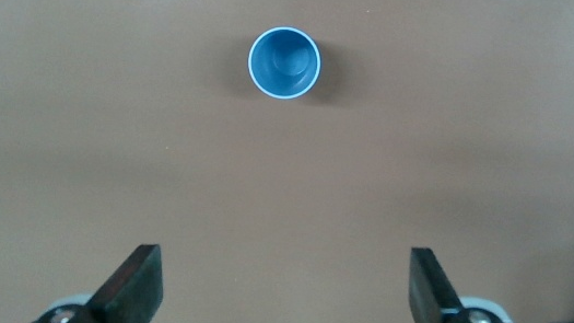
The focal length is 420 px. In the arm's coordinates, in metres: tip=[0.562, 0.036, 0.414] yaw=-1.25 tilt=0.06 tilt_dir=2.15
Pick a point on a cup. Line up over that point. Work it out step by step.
Cup: pixel (284, 55)
Spot straight below the gripper: (325, 106)
Error right in the picture ≈ -0.054 m
Error up in the picture ≈ 0.070 m
Picture right, in the arm's axes = (cos(yaw), sin(yaw)) = (cos(-1.25), sin(-1.25)) = (0.315, -0.949)
Picture up, in the arm's axes = (-sin(yaw), cos(yaw)) = (0.949, 0.315)
Move = error right × picture right + error up × picture up = -0.054 × (0.315, -0.949) + 0.070 × (0.949, 0.315) = (0.049, 0.073) m
Target = tip + move = (0.562, 0.036) + (0.049, 0.073) = (0.611, 0.109) m
Length of the move = √(0.049² + 0.073²) = 0.088 m
Lined up already (within 0.02 m)? 0.088 ≥ 0.02, so no
